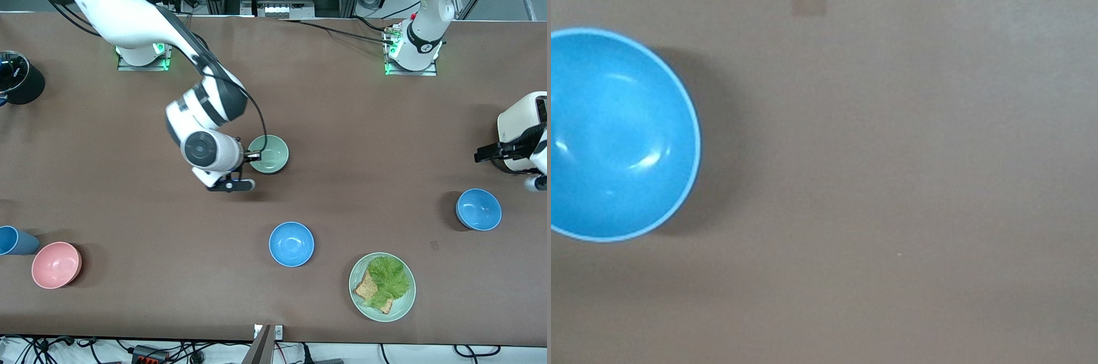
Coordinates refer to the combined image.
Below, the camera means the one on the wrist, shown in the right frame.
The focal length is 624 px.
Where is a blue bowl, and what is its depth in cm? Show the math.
Location: (593, 135)
Endpoints: (592, 29), (592, 241)
Apparent span = 241 - 29 = 212 px
True span: about 13.4 cm
Distance = focal length * true span / apparent span = 624 * 13.4 / 212 = 39.4 cm
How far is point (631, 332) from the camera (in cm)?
49.4
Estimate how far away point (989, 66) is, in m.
0.446
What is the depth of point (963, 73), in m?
0.447
